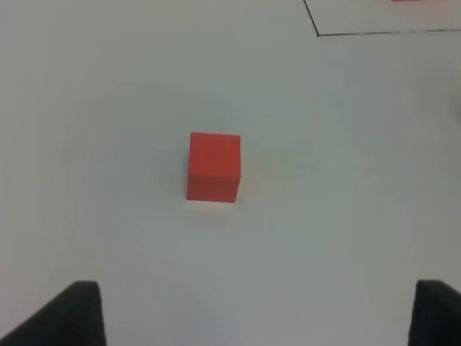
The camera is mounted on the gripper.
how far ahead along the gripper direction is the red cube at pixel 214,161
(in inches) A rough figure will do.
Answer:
10 inches
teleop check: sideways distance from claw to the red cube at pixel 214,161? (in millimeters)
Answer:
left by 28 millimeters
